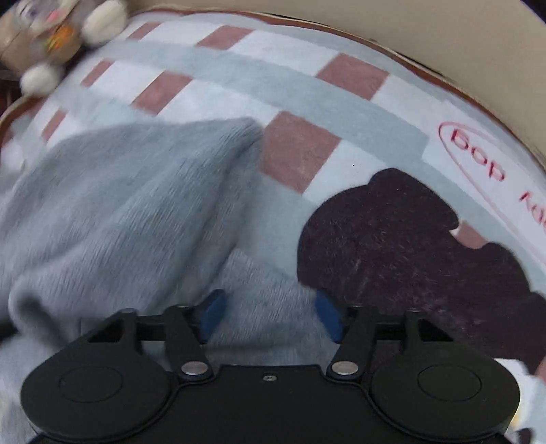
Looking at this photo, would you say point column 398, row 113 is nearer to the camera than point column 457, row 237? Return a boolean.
false

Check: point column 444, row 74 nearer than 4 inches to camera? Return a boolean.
false

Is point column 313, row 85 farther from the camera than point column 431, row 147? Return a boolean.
true

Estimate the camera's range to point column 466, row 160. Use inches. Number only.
6.8

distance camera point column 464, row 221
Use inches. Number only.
6.4

